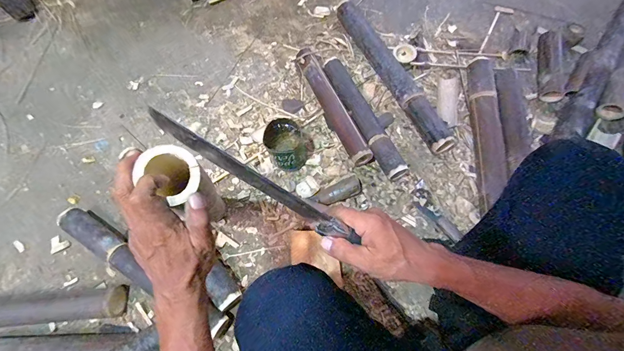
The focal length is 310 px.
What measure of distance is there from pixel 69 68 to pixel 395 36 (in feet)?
3.465

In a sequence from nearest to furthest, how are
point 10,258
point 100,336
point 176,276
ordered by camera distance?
point 176,276, point 100,336, point 10,258

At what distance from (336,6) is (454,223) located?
0.808 metres

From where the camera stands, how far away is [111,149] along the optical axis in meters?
0.881

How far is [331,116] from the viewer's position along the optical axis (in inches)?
34.90

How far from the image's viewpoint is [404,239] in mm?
354

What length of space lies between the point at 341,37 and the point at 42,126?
3.125ft

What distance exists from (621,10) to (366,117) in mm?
933

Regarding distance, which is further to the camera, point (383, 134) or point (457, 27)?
point (457, 27)

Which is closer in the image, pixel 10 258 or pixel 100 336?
pixel 100 336

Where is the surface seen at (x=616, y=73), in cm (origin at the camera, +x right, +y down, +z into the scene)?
(81.9, -27.5, 82.6)

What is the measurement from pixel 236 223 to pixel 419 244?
0.555 meters

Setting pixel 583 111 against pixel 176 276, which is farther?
pixel 583 111

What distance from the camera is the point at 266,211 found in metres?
0.816

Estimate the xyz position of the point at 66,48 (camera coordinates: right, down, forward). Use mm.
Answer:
(-810, -420, 1014)

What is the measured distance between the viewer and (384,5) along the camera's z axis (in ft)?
3.477

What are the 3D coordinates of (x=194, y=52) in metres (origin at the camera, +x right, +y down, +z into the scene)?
(-0.385, -0.404, 1.007)

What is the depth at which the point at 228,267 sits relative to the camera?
0.765 m

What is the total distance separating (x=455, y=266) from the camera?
0.354 m

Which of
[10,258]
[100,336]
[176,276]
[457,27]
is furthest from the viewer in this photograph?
[457,27]

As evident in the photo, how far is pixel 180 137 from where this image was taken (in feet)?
0.991

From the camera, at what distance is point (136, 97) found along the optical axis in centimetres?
94.4

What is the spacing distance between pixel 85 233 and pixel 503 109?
113.2cm
